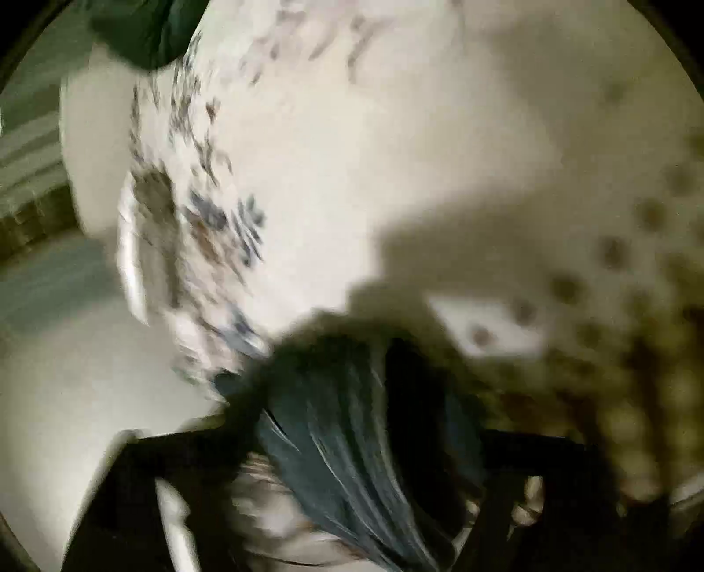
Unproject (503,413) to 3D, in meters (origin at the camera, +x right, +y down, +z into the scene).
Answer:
(0.066, 0.049, 0.095)

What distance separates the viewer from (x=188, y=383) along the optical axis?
1.603 m

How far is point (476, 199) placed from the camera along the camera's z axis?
0.263 feet

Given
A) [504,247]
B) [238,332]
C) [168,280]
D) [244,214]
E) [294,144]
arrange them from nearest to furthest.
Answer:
[504,247]
[294,144]
[244,214]
[238,332]
[168,280]

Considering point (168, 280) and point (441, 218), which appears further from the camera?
point (168, 280)

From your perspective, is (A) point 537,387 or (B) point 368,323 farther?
(B) point 368,323

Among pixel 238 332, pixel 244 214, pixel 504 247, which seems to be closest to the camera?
pixel 504 247

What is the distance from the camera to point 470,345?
0.099 metres

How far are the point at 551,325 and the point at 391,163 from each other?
0.086 metres

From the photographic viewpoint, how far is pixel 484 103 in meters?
0.065

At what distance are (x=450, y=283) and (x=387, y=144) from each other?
0.062 metres

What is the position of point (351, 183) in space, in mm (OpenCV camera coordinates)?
(1, -53, 118)

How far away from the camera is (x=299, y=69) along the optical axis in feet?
0.374

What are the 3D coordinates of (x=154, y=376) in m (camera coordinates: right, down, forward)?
(-1.376, 0.556, 1.494)

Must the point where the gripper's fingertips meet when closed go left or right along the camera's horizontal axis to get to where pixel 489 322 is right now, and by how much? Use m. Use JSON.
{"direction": "right", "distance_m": 0.051}

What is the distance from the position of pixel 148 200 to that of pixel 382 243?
563 millimetres

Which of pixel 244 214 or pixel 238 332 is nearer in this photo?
pixel 244 214

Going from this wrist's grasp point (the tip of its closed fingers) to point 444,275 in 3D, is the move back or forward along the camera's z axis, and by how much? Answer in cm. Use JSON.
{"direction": "back", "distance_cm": 3.0}

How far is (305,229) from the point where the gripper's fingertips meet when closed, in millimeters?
85

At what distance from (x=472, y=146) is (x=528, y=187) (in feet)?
0.078

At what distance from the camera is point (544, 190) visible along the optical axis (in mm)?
62

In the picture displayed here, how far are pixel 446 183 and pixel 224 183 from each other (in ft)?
0.720

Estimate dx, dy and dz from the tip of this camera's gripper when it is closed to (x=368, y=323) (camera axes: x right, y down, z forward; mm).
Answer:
(9, -24, 10)

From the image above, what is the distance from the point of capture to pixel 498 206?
0.076 meters

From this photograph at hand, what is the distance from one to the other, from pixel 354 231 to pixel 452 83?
8.0 cm

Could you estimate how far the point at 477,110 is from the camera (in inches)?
2.65

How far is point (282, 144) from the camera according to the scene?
0.146 meters
